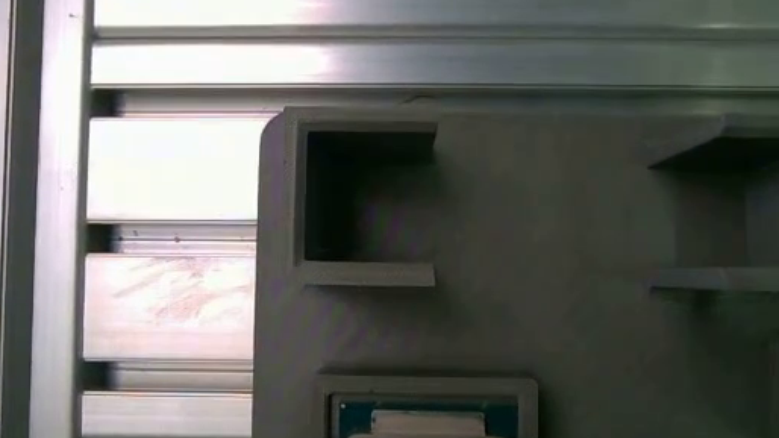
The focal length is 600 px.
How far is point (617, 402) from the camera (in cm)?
16.3
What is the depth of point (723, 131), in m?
0.133
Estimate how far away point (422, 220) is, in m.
0.167
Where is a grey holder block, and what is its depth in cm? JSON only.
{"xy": [356, 162], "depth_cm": 16.5}
